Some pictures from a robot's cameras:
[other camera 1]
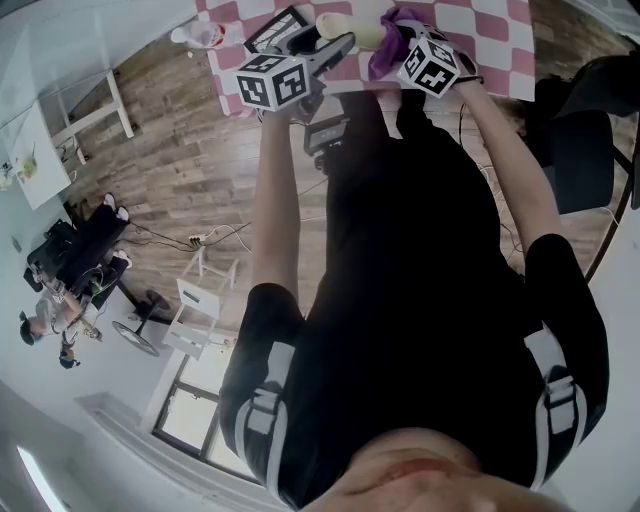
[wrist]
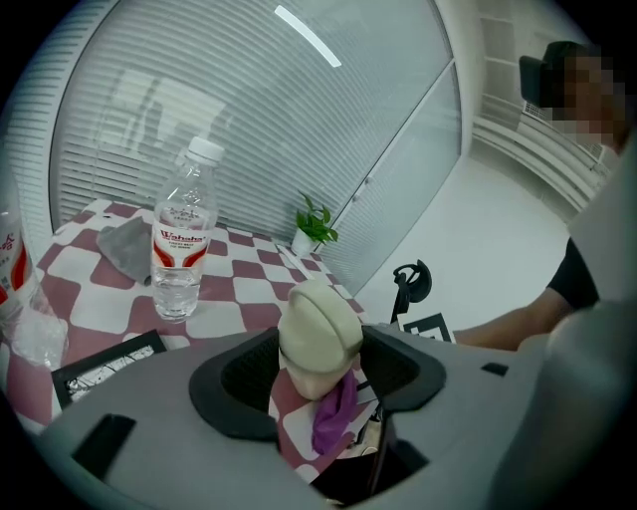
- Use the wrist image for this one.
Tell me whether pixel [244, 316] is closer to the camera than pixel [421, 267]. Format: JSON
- {"value": true}
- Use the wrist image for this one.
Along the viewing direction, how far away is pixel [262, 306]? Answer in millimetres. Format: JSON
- {"value_mm": 286}
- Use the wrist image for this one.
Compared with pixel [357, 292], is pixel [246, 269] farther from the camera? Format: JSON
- {"value": false}
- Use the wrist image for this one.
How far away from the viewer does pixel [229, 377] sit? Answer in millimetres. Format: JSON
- {"value_mm": 42}
